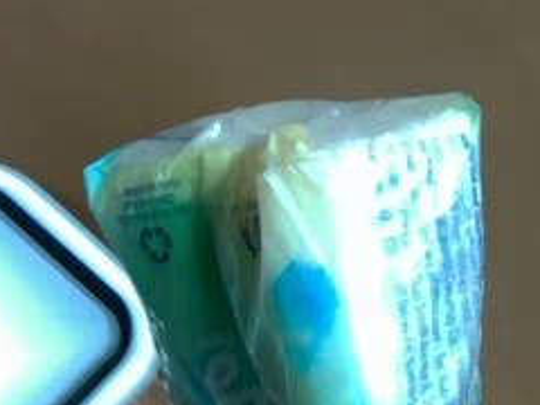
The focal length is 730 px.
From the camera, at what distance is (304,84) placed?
228mm

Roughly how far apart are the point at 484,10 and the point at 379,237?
0.450 ft

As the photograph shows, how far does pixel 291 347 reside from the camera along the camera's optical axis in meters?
0.071

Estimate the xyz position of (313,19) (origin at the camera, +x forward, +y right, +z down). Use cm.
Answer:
(21.6, 1.4, -5.3)

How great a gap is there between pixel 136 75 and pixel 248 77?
0.043m

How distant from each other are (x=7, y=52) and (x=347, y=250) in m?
0.240

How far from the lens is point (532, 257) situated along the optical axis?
21.7cm

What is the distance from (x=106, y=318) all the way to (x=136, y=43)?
91 millimetres

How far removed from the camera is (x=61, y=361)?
21.1 cm

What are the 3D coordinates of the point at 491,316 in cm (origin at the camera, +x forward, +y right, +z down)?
(23.7, 7.5, 3.8)

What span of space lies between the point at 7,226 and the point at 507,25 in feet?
0.485

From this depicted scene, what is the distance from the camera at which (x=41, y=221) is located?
0.222 meters

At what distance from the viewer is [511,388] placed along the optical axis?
24.7 cm

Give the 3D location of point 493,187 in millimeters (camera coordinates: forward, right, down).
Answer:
(212, 67, -5)

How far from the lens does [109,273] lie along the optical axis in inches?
8.78

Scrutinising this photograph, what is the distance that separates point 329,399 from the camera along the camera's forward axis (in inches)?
2.76

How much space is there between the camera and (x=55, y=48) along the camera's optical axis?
270 millimetres
